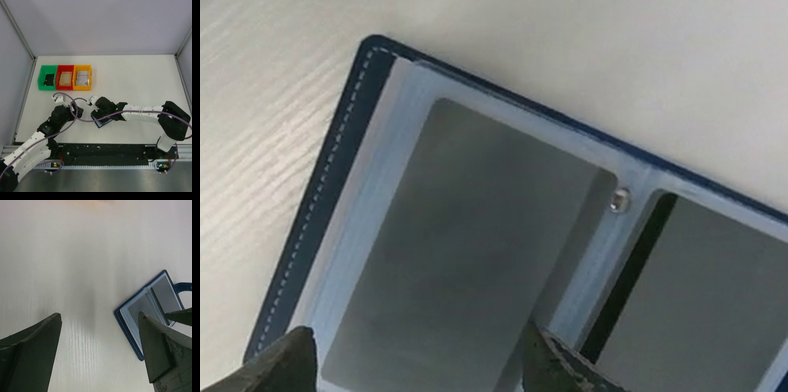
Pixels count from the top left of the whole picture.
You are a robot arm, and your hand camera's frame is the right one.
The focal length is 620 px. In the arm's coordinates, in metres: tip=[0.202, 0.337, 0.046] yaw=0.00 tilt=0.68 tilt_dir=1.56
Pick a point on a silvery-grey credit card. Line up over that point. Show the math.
Silvery-grey credit card: pixel (460, 266)
Spot straight below the gripper: (420, 308)
Error right in the picture ≈ 0.011 m
Error up in the picture ≈ 0.013 m
Picture right, in the arm's axes = (cos(yaw), sin(yaw)) = (cos(0.00), sin(0.00)) = (1.000, 0.000)
Picture up, in the arm's axes = (-sin(yaw), cos(yaw)) = (0.000, 1.000)
Move = error right × picture right + error up × picture up = 0.011 × (1.000, 0.000) + 0.013 × (0.000, 1.000) = (0.011, 0.013) m
Goal = tip + move = (0.202, 0.337) + (0.011, 0.013) = (0.213, 0.350) m
Distance to move = √(0.011² + 0.013²) = 0.017 m
Lined up before moving (within 0.02 m)? 0.017 < 0.02, so yes
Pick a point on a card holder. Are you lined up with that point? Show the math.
Card holder: pixel (405, 106)
Spot straight below the gripper: (420, 308)
Error right in the picture ≈ -0.004 m
Error up in the picture ≈ 0.055 m
Picture right, in the arm's axes = (cos(yaw), sin(yaw)) = (cos(0.00), sin(0.00)) = (1.000, 0.000)
Picture up, in the arm's axes = (-sin(yaw), cos(yaw)) = (0.000, 1.000)
Move = error right × picture right + error up × picture up = -0.004 × (1.000, 0.000) + 0.055 × (0.000, 1.000) = (-0.004, 0.055) m
Goal = tip + move = (0.202, 0.337) + (-0.004, 0.055) = (0.198, 0.392) m
Distance to move = √((-0.004)² + 0.055²) = 0.055 m
Lined up (within 0.02 m)? 0.055 ≥ 0.02, so no
